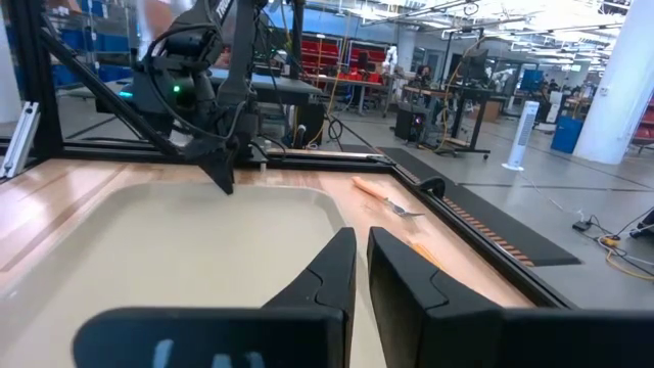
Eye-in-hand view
Question: Which of the point at <589, 188> and the point at <379, 220> is at the greater distance from the camera?
Answer: the point at <589, 188>

Question: What depth would a depth sensor at the camera report for the point at <222, 124>, in cm?
Answer: 54.9 cm

Question: What's the camera's distance to the point at <167, 277>, in cm?
Answer: 37.4 cm

Question: In this picture, how far from the camera is the point at <554, 71>, in cm?
Answer: 509.6 cm

Question: How much distance separates the camera from the point at <39, 339>, in cm?
Answer: 28.5 cm

Question: Determine the distance from the point at <39, 339> to the point at <222, 124>. (in cm)
Answer: 36.0 cm

Question: Find the depth of the point at <393, 147>. (in cm)
Answer: 419.4 cm

Question: How far apart, point to point, are the point at <167, 277> and the point at <393, 147>, in cm?
Answer: 399.3 cm

